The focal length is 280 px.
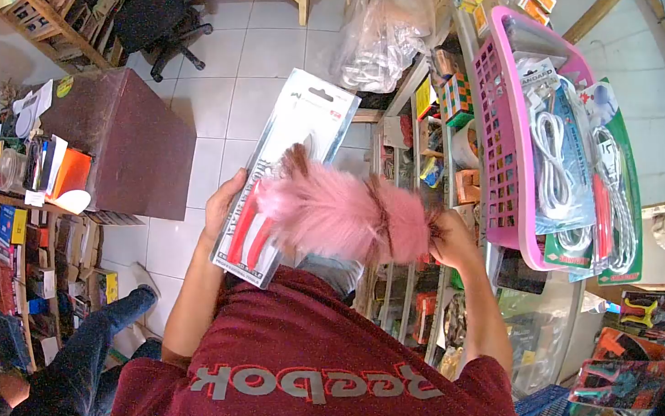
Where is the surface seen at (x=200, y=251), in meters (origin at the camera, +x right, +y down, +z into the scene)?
(-0.170, 0.059, 0.334)

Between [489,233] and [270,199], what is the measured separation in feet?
1.184

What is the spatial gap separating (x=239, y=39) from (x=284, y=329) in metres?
1.892

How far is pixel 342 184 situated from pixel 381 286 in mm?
995

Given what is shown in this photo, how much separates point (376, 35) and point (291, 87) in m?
0.494

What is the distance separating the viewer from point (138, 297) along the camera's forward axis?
1.149m

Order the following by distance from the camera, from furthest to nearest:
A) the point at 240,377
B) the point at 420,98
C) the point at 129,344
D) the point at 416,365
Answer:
the point at 129,344, the point at 420,98, the point at 416,365, the point at 240,377

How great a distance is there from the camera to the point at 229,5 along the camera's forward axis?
1544 mm

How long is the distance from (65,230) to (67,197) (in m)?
0.983

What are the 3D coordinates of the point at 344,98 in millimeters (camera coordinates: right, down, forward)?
(16, -118, 288)

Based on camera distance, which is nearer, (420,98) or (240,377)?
(240,377)

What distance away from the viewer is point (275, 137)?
0.287 metres

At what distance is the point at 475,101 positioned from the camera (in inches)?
18.02

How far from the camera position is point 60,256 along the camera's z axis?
1.062 metres

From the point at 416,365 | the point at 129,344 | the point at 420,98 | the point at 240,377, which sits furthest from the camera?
the point at 129,344

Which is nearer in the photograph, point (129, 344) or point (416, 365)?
point (416, 365)

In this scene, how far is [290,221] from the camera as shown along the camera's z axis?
0.261 m

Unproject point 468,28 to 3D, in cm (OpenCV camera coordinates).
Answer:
(31.2, -36.9, 45.8)

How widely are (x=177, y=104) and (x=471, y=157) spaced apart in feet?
5.362

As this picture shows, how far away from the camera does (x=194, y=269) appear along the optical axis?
33.4cm

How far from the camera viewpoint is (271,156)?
29.0cm

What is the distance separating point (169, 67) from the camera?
55.85 inches
